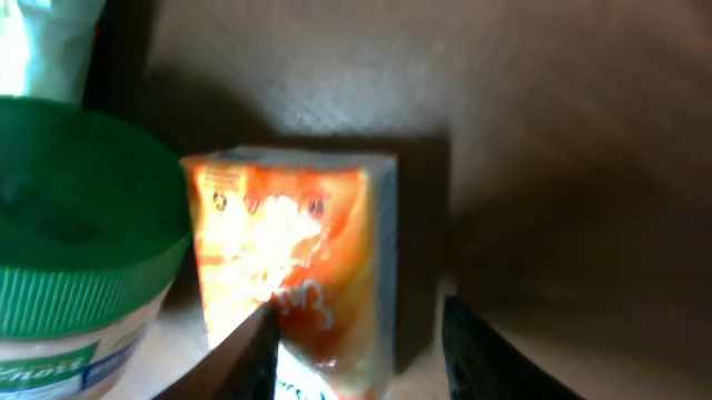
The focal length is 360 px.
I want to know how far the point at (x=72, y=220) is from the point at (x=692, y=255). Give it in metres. Approx. 0.135 meters
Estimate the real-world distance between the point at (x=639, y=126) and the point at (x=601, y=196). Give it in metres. Approx. 0.016 meters
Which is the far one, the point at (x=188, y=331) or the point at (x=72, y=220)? The point at (x=188, y=331)
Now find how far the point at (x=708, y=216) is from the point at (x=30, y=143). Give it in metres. Approx. 0.151 meters
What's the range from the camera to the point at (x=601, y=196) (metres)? Approx. 0.078 meters
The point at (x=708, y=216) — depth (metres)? Approx. 0.072 meters
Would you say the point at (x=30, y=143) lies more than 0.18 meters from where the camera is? Nope
